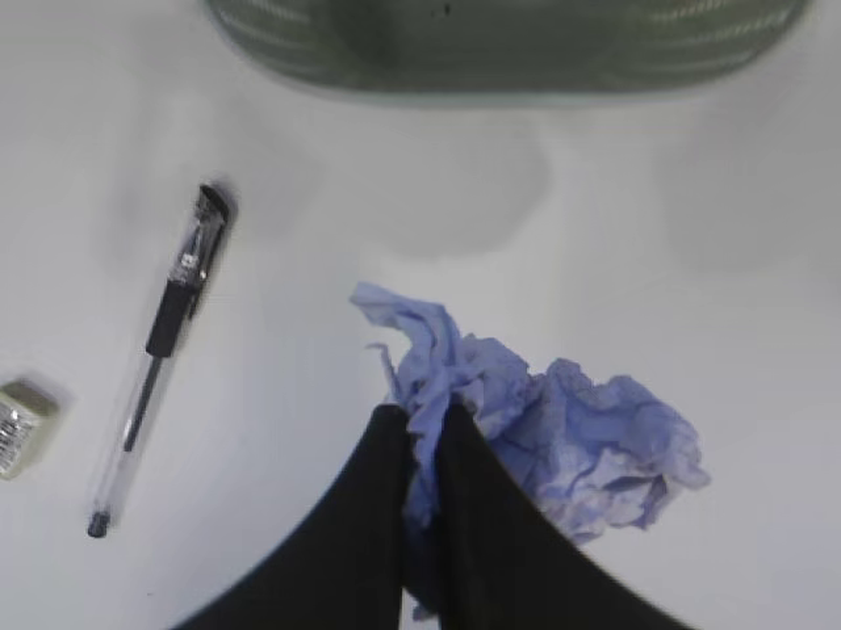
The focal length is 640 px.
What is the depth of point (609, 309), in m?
0.25
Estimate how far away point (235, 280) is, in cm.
25.6
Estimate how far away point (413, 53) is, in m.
0.23
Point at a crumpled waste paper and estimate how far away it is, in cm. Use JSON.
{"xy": [565, 435], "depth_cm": 11.4}
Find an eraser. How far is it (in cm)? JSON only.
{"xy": [20, 423], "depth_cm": 25.8}
